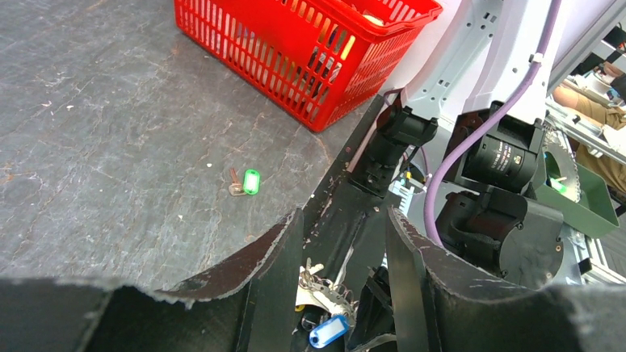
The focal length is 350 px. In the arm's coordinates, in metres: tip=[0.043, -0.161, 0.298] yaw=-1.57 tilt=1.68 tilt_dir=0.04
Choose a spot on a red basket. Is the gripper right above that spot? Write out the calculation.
Red basket: pixel (315, 39)
Spot straight below the gripper: below the picture
Offset right in the picture ≈ -0.001 m
Offset up in the picture ≈ 0.431 m
Picture right, in the arm's axes = (cos(yaw), sin(yaw)) = (cos(-1.57), sin(-1.57)) = (0.001, -1.000)
Picture up, in the arm's axes = (-sin(yaw), cos(yaw)) = (1.000, 0.001)
Move = offset right × picture right + offset up × picture up = -0.001 × (0.001, -1.000) + 0.431 × (1.000, 0.001) = (0.431, 0.001) m
New position = tip + move = (0.043, -0.161) + (0.431, 0.001) = (0.474, -0.160) m
Distance to move = √(0.431² + 0.001²) = 0.431 m
Lined up (within 0.02 m)? 0.431 ≥ 0.02, so no
